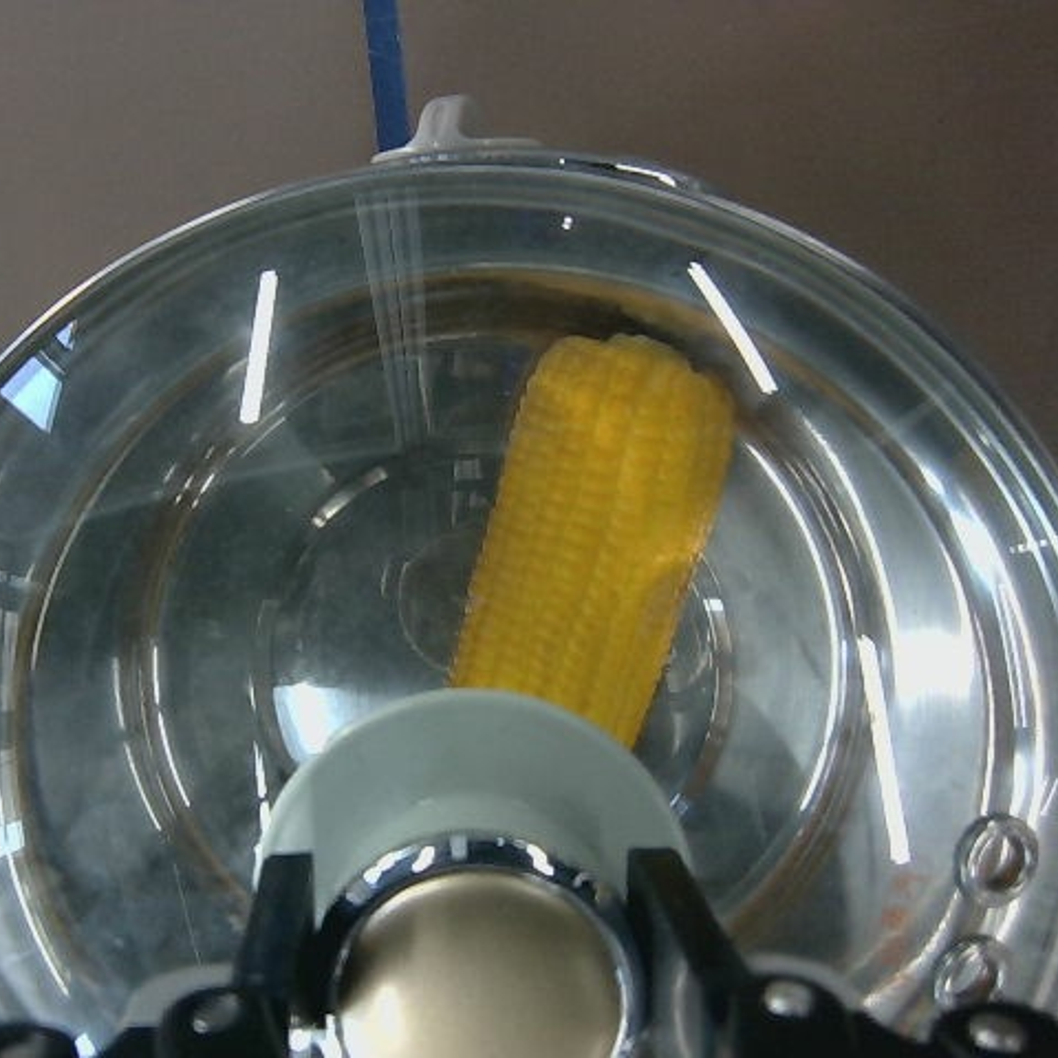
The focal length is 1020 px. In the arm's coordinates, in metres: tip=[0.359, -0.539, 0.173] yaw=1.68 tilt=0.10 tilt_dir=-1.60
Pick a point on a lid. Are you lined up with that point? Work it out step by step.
Lid: at (82, 660)
Where the gripper would land: (470, 905)
Error right in the picture ≈ -0.093 m
Error up in the picture ≈ 0.023 m
Picture right, in the arm's axes = (cos(yaw), sin(yaw)) = (cos(1.68), sin(1.68)) = (-0.109, 0.994)
Picture up, in the arm's axes = (-sin(yaw), cos(yaw)) = (-0.994, -0.109)
Move = error right · picture right + error up · picture up = -0.093 · (-0.109, 0.994) + 0.023 · (-0.994, -0.109) = (-0.013, -0.095) m
New position = tip + move = (0.359, -0.539) + (-0.013, -0.095) = (0.346, -0.634) m
Length of the move = √((-0.013)² + (-0.095)²) = 0.096 m
Lined up (within 0.02 m)? 0.096 ≥ 0.02, so no
